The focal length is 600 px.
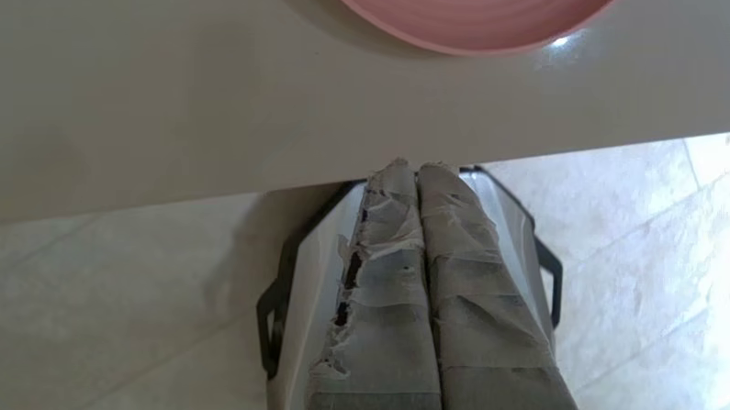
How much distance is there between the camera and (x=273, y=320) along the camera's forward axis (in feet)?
3.452

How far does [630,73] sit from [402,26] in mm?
141

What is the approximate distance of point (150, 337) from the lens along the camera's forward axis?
4.097 feet

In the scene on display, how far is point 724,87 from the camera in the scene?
13.44 inches

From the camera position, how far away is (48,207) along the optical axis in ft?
0.897

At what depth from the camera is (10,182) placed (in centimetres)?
26.7

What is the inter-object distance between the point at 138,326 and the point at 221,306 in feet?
0.575

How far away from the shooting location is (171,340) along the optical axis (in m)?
1.259

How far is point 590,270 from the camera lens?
55.96 inches

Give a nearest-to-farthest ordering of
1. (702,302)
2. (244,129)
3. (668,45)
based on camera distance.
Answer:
(244,129) < (668,45) < (702,302)

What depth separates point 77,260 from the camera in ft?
3.859

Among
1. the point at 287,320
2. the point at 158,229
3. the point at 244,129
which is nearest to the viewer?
the point at 244,129

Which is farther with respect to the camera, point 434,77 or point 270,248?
point 270,248

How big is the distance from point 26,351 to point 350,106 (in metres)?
1.191

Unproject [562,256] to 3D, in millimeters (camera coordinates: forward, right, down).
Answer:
(1394, 463, 121)

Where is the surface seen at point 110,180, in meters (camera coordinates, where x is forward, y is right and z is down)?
(0.276, -0.118, -0.011)

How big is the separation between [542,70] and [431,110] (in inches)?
2.49

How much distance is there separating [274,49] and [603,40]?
173mm

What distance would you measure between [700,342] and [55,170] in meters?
1.689

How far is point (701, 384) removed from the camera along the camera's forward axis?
1600 mm

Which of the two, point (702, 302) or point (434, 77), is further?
point (702, 302)

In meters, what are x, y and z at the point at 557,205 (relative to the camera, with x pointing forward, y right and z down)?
(1.355, 0.439, 0.002)
